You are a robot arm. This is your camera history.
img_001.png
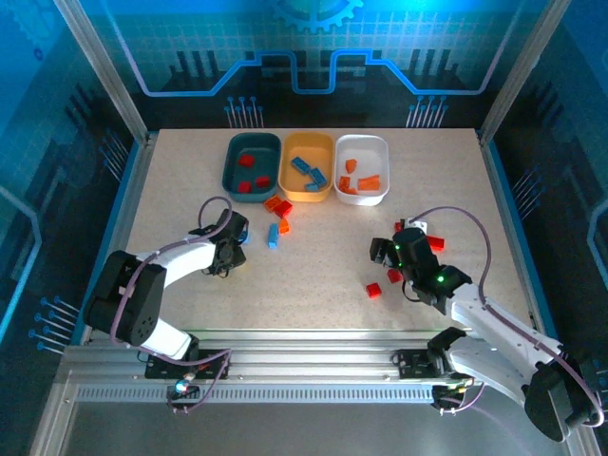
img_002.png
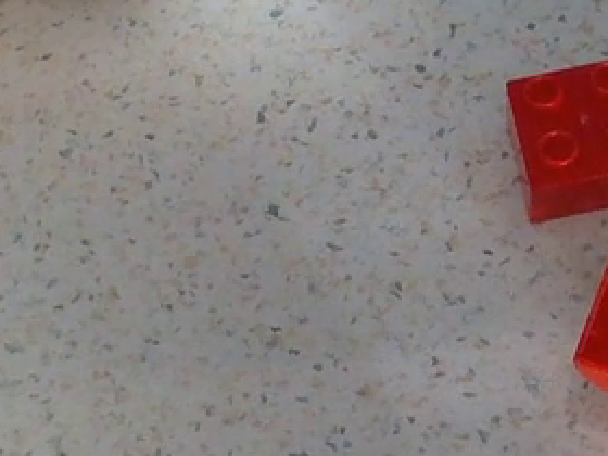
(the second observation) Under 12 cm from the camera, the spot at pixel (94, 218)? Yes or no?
no
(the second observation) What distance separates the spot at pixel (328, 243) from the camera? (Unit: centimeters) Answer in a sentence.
The range from the camera to the spot at pixel (328, 243) is 23.0 cm.
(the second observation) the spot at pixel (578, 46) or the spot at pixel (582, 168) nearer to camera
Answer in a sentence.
Checking the spot at pixel (578, 46) against the spot at pixel (582, 168), the one with less depth is the spot at pixel (582, 168).
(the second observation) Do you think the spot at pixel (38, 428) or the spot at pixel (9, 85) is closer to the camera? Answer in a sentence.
Looking at the spot at pixel (38, 428) and the spot at pixel (9, 85), the camera sits closer to the spot at pixel (38, 428).
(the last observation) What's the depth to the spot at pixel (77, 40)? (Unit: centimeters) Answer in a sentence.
The estimated depth of the spot at pixel (77, 40) from the camera is 28.1 cm.
